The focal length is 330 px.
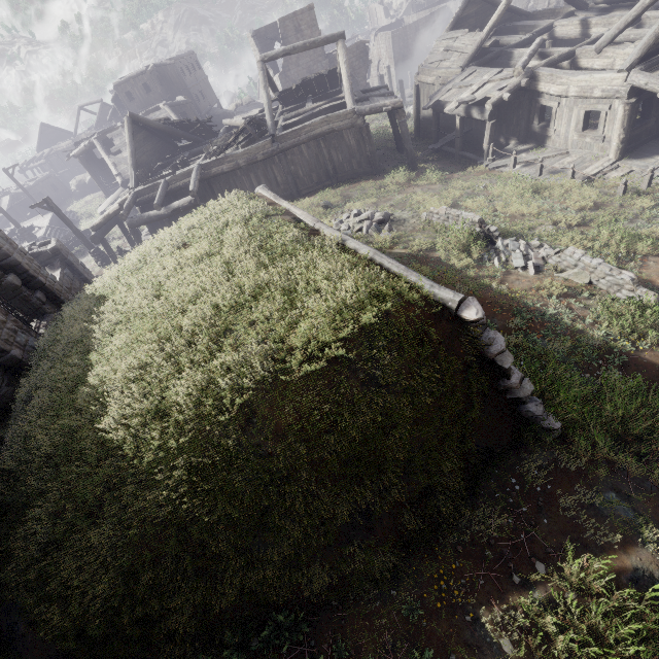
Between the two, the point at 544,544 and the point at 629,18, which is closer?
the point at 544,544

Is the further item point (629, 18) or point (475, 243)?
point (629, 18)

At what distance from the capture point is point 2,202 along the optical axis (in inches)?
1677

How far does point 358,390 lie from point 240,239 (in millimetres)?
4098

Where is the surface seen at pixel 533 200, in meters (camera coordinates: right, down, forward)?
(8.35, -5.28, 13.47)

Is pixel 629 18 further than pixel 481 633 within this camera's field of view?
Yes

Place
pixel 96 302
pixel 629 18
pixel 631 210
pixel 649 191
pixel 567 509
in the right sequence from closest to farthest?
pixel 567 509 < pixel 96 302 < pixel 631 210 < pixel 649 191 < pixel 629 18

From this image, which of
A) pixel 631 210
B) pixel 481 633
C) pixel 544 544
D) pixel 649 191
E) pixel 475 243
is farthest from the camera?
pixel 649 191

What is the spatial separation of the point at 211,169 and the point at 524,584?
2131 centimetres

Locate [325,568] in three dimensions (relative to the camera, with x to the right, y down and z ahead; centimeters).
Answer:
(-5, 311, 428)

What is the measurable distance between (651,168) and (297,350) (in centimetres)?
1578

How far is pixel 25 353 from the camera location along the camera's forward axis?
8906 millimetres

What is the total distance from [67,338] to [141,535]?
14.1 ft

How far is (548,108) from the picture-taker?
24.0 m

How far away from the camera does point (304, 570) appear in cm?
410

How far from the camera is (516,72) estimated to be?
50.9ft

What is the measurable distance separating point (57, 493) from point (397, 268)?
5614mm

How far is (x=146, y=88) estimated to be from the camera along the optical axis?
38656 mm

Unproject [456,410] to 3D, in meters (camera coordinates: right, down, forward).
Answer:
(1.73, 1.10, 4.48)

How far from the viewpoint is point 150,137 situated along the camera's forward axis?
2311 cm

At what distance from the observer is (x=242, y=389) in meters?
4.23

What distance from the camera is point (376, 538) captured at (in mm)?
4398

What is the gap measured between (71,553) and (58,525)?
1.20 ft
